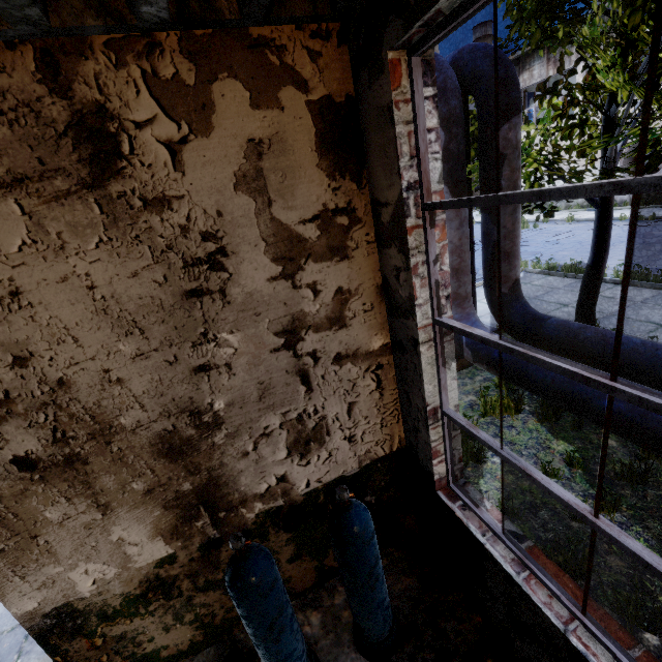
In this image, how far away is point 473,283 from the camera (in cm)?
645

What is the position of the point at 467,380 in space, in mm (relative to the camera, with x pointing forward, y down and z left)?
(6297, 935, -2588)

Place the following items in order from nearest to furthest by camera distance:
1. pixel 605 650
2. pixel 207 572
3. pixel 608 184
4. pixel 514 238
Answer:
pixel 608 184
pixel 605 650
pixel 207 572
pixel 514 238

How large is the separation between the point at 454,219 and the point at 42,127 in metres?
4.56

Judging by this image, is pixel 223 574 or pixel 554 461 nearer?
pixel 223 574

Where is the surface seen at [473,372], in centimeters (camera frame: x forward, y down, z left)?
(648, 82, -278)

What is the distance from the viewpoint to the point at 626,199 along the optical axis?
18828 millimetres

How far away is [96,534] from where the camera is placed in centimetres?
236

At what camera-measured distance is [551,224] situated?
60.5 ft

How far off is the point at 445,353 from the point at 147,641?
343 centimetres

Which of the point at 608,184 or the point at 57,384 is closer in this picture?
the point at 608,184

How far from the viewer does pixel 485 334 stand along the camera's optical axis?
1939 mm

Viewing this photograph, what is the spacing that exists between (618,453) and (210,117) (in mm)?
5615

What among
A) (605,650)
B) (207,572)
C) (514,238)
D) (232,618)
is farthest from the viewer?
(514,238)

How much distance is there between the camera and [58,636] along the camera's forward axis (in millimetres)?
2475

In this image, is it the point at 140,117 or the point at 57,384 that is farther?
the point at 57,384

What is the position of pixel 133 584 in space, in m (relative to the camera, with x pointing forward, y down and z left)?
(2.58, 1.98, 1.54)

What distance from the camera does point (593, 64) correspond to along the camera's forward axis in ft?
12.6

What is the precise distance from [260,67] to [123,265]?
1418 millimetres

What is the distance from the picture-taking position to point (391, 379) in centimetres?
293

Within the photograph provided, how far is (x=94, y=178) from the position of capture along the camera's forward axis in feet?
5.96

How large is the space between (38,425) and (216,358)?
43.8 inches

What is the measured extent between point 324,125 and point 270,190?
553mm
